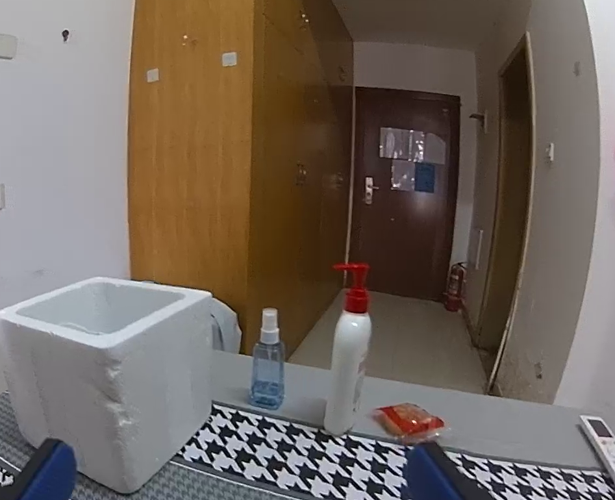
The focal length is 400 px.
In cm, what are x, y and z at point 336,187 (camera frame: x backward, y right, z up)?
(-324.3, 24.5, 51.0)

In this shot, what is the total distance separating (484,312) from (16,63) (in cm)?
301.1

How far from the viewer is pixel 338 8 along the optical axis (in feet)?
9.62

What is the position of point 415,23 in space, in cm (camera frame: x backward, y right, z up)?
(-304.0, 101.6, 203.3)

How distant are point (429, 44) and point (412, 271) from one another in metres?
2.31

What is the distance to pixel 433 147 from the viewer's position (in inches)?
144.29

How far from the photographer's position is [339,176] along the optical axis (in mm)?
3375

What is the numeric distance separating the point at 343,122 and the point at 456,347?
2.07 meters

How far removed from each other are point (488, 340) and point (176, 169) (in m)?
2.39

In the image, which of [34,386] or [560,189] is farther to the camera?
[560,189]

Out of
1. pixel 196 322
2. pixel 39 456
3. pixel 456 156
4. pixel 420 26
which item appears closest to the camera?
pixel 39 456

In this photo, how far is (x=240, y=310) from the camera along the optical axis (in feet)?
5.25

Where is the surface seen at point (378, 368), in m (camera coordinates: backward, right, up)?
(-2.297, 0.443, -0.692)

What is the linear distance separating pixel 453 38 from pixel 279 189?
269.2 centimetres

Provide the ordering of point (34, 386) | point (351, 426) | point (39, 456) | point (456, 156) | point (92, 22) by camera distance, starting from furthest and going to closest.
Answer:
point (456, 156), point (92, 22), point (351, 426), point (34, 386), point (39, 456)

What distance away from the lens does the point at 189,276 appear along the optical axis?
1.64m

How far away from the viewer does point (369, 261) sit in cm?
397.1

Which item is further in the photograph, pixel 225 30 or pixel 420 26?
pixel 420 26

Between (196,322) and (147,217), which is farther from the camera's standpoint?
(147,217)

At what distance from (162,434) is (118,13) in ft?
5.84

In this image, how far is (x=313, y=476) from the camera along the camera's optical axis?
359 millimetres

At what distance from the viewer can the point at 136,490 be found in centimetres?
29.7

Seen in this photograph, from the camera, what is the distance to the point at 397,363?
7.772ft
